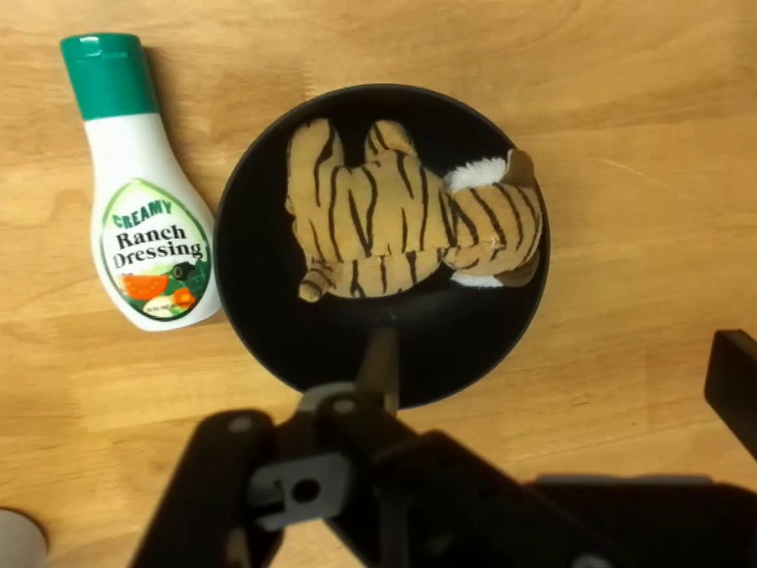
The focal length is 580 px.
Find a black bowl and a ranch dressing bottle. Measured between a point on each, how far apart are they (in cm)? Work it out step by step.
Black bowl: at (441, 362), depth ~ 34.9 cm
Ranch dressing bottle: at (149, 228), depth ~ 29.1 cm
Gap across the image ~ 16.5 cm
Depth gap = 34.9 - 29.1 = 5.8 cm
Total distance = sqrt(gap across the image**2 + depth gap**2) = sqrt(16.5**2 + 5.8**2) = 17.5 cm
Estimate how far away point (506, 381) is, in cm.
40.0
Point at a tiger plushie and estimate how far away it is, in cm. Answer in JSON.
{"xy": [377, 214], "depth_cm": 26.0}
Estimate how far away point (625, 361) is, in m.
0.41
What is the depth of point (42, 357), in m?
0.34
